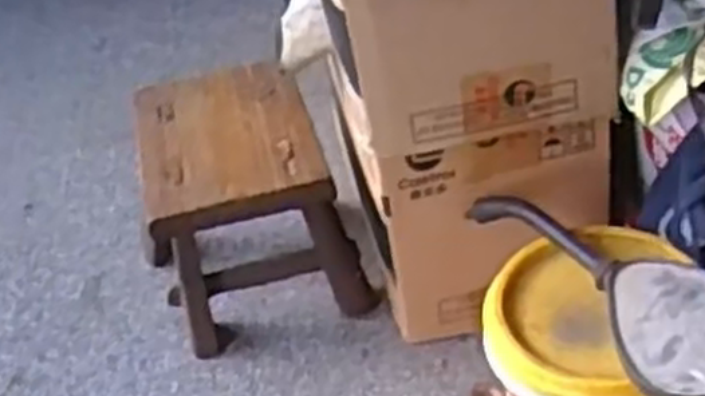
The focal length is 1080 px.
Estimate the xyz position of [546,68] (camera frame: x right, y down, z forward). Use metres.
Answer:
(0.148, -0.099, 0.820)

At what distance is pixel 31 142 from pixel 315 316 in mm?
522

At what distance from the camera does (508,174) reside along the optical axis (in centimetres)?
92.8

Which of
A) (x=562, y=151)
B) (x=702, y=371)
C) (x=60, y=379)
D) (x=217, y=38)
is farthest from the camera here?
(x=217, y=38)

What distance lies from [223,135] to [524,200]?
0.961ft

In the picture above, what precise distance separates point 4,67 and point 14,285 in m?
0.479

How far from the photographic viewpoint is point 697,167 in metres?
0.782

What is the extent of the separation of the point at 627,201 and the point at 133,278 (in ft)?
1.708

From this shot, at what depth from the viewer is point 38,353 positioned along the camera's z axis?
1.082 m

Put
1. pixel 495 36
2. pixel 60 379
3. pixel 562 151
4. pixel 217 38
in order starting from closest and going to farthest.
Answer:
1. pixel 495 36
2. pixel 562 151
3. pixel 60 379
4. pixel 217 38

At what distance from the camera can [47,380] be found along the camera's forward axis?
3.456 ft

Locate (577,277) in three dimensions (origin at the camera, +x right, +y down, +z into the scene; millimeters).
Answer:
(174, 61, 840)

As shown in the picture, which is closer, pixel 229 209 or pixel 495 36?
pixel 495 36

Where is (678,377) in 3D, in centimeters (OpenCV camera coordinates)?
(21.5, 11.8, 71.6)

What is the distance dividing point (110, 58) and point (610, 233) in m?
0.886

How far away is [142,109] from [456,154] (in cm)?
34.2

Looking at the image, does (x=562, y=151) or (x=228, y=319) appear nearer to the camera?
(x=562, y=151)

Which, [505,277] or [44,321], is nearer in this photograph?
[505,277]

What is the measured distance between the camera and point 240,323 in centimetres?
108.3

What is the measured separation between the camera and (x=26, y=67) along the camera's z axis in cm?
153.3

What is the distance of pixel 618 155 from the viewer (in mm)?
982

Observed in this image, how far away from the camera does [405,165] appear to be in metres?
0.920

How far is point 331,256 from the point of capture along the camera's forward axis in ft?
3.412
